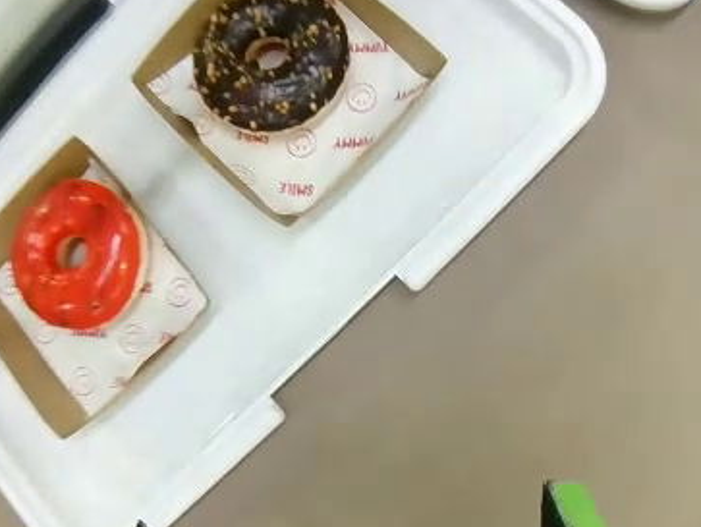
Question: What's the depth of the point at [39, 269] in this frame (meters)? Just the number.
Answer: 0.376

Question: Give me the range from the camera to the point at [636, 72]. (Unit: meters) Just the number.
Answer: 0.431

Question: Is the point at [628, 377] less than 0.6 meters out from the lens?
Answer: Yes

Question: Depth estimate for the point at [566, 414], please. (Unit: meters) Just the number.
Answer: 0.403

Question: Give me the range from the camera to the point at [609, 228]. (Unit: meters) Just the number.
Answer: 0.418

